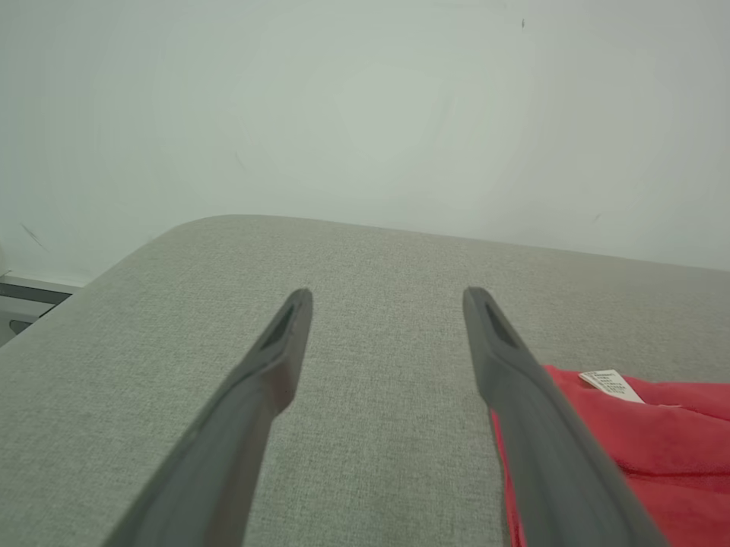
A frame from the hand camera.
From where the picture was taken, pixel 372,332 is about 276 mm away.
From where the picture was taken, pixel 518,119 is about 516 mm away.
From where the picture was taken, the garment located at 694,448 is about 185 mm away.
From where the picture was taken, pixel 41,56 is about 575 mm away.
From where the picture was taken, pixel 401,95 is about 525 mm away.
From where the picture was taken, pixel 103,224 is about 719 mm away.
